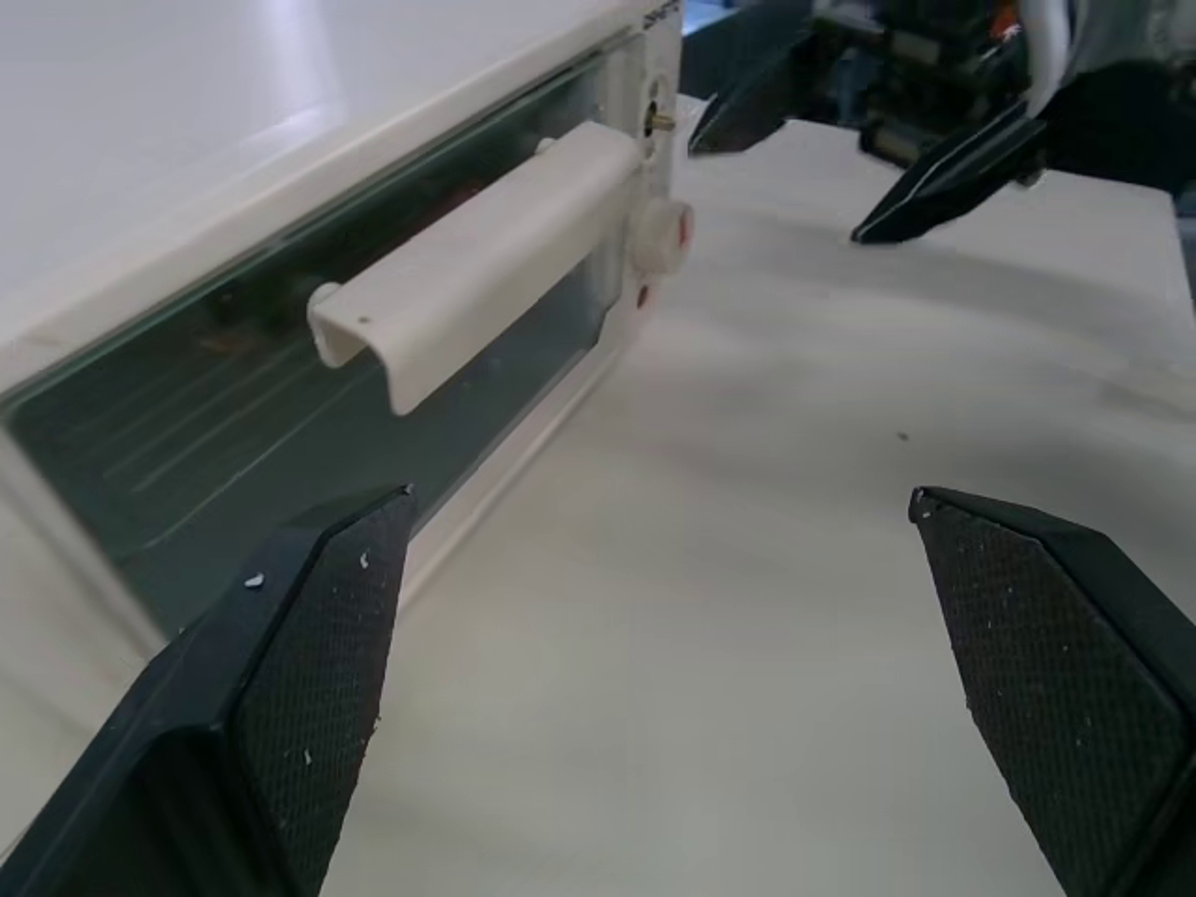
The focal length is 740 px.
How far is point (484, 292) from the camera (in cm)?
20.2
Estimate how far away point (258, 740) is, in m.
0.061
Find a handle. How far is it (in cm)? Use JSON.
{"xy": [434, 303], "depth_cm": 19.0}
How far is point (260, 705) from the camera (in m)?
0.061
